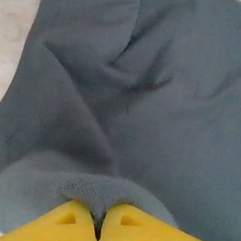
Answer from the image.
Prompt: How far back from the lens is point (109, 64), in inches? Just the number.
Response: 16.3

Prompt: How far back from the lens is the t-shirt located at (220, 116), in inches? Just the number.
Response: 17.8

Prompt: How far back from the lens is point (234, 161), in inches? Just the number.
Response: 17.7

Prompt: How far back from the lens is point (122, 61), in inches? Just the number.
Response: 16.6

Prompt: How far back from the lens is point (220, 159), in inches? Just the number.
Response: 17.5

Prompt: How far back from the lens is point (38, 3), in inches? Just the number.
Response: 16.4

